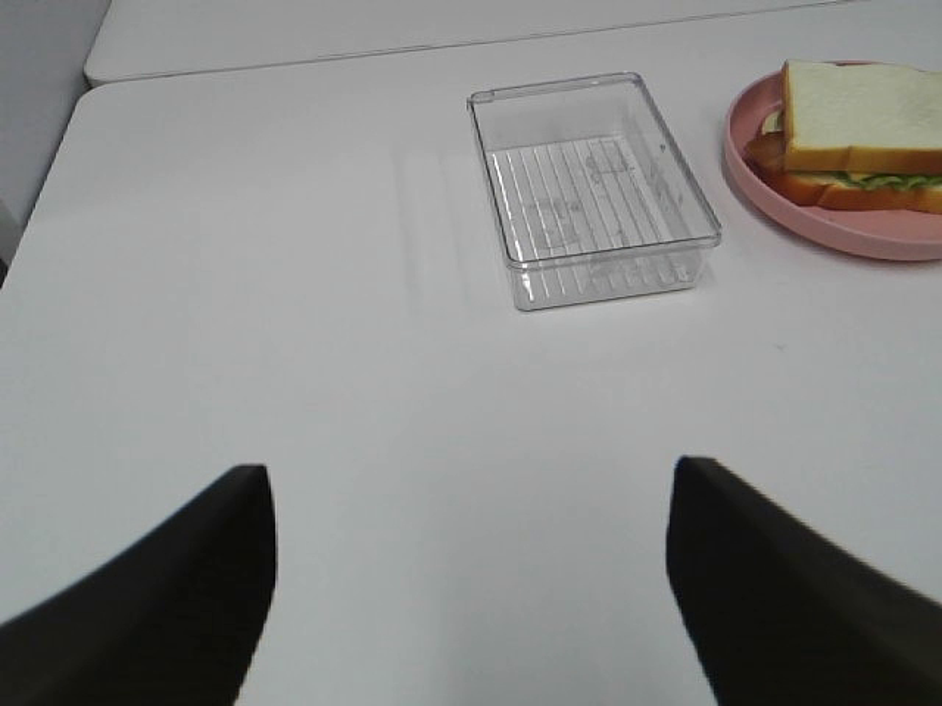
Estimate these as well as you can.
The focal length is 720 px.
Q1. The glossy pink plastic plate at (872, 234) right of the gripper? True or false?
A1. true

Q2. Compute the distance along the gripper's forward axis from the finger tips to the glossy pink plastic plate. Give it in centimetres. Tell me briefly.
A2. Around 35.2 centimetres forward.

